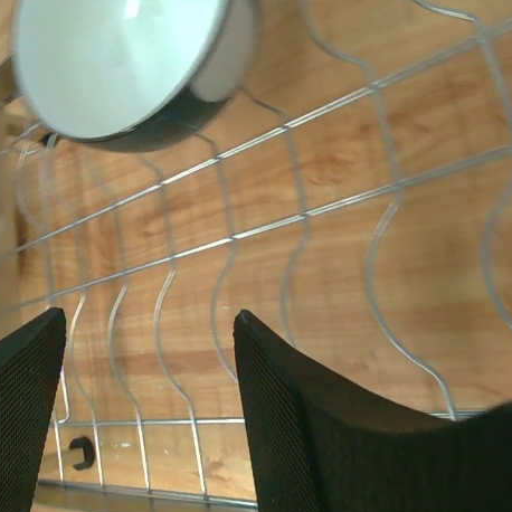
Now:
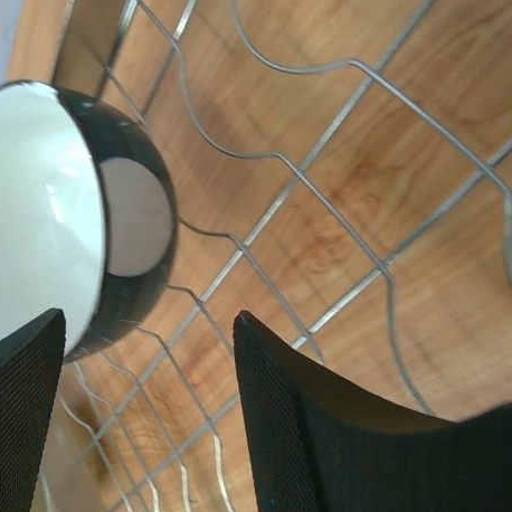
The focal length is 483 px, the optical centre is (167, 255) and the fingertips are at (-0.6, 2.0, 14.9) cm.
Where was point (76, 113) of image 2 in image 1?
out of view
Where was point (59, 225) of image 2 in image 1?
[119, 26]
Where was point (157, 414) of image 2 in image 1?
[95, 246]
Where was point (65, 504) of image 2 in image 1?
out of view
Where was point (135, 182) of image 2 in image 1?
[244, 22]
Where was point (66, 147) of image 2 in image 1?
out of view
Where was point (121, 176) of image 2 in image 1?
[241, 10]
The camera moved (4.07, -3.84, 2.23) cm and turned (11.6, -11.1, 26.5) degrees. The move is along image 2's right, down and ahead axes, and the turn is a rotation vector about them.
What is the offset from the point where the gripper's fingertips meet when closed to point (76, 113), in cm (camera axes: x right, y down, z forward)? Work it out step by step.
Match in image 1: out of view, so can't triangulate
Depth by eye ~ 16.2 cm
Right of the camera = (x - centre x) * depth / focal length = (76 - 167) * 16.2 / 483 = -3.1 cm
Down from the camera = (y - centre y) * depth / focal length = (113 - 255) * 16.2 / 483 = -4.8 cm
From the fingertips = (right, down, depth) - fingertips = (-3.1, -4.8, 16.2) - (-0.6, 2.0, 14.9) = (-2.5, -6.8, 1.3) cm
Between the fingers? no
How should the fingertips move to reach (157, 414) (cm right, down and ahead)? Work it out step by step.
Match in image 1: (95, 246)
Lens distortion: small
With the camera's turn undone = (95, 246) rotated by (-11.6, 11.1, -26.5) degrees = (212, 353)
Parallax in y = 353 - 414 = -61 px
Pixels from centre = 353 - 255 = 98 px
Depth = (focal length * move down - pixels from centre * move ahead) / parallax = (483 * (-3.84) - 98 * 2.23) / (-61) = (-1854.72 - 218.54) / (-61) = -2073.26 / (-61) = 34.0 cm
Right of the camera = (x - centre x) * depth / focal length = (157 - 167) * 34.0 / 483 = -0.7 cm
Down from the camera = (y - centre y) * depth / focal length = (414 - 255) * 34.0 / 483 = 11.2 cm
From the fingertips = (right, down, depth) - fingertips = (-0.7, 11.2, 34.0) - (-0.6, 2.0, 14.9) = (-0.1, 9.2, 19.1) cm
Between the fingers? no
